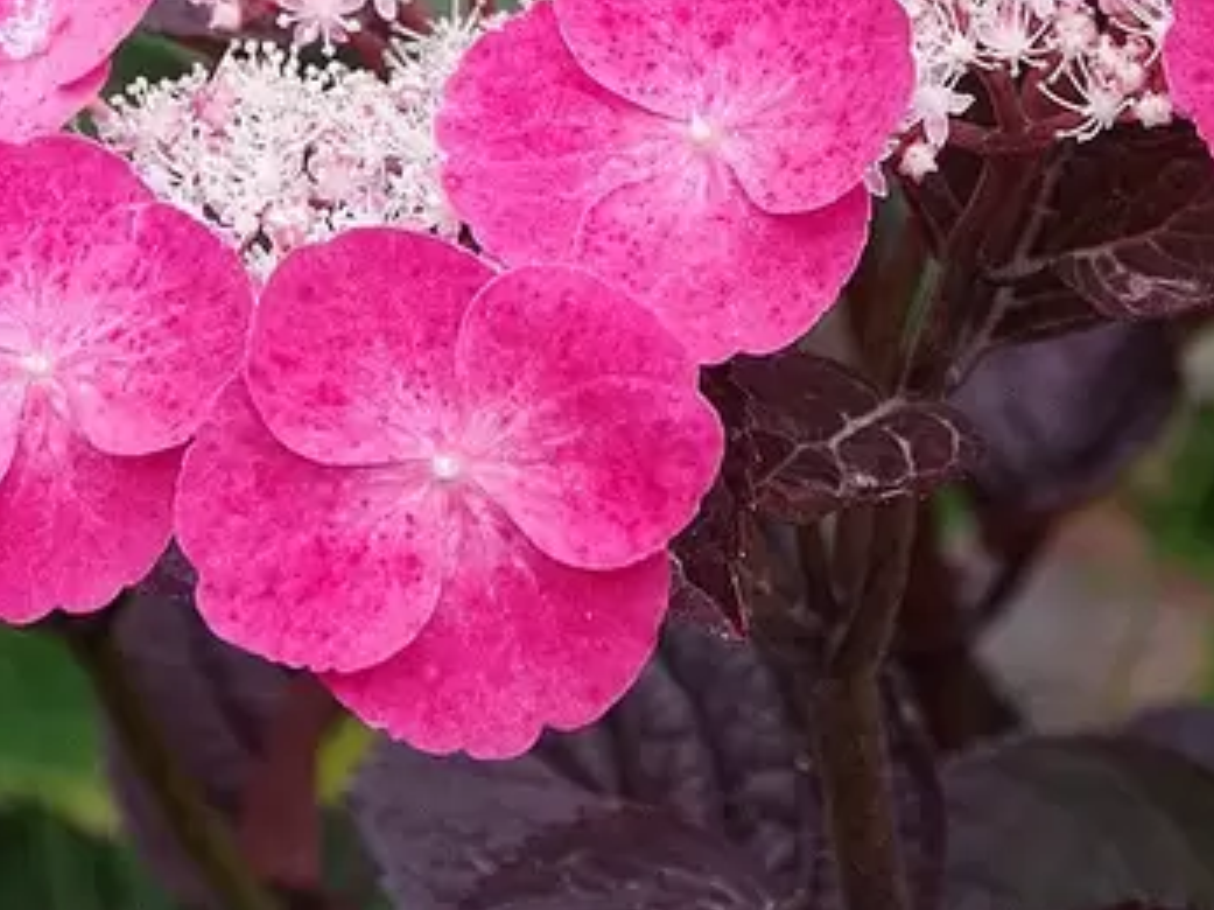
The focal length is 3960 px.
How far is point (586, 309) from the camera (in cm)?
27.7
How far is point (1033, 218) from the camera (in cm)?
31.1
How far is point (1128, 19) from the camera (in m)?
0.293
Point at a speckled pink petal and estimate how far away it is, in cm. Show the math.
Position in the image: (512, 649)
Endpoints: (355, 715), (666, 582)
Apparent size = √((666 - 355)² + (715 - 582)²) = 338 px
Actual size ≈ 2.4 cm
Depth = focal length · actual size / apparent size = 3960 · 2.4 / 338 = 28.1 cm
